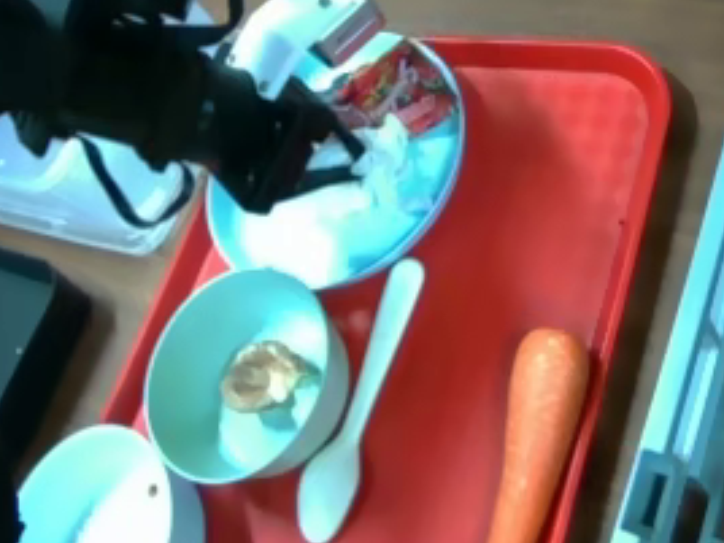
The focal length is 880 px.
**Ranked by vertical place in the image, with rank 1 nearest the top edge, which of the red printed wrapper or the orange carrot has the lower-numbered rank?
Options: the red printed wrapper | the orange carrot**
the red printed wrapper

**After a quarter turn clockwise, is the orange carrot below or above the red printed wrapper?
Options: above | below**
below

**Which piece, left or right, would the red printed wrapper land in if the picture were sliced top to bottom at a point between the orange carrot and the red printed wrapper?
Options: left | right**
left

